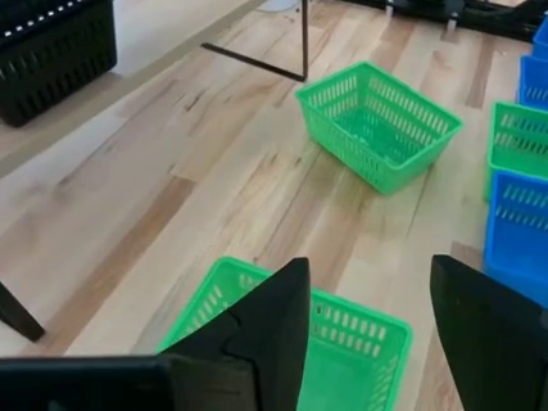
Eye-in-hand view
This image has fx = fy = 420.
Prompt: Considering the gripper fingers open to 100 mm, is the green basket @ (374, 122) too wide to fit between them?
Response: Yes.

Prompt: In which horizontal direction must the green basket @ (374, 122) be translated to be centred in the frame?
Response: left

